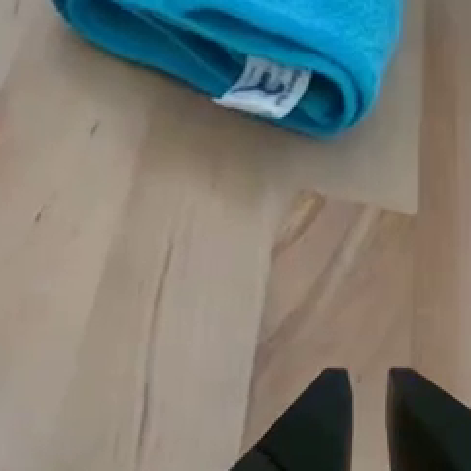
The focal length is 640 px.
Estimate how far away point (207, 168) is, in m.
0.200
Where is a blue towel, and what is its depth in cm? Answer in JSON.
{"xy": [234, 8], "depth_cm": 18.9}
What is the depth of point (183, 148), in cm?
20.2
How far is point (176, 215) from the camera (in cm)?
19.0
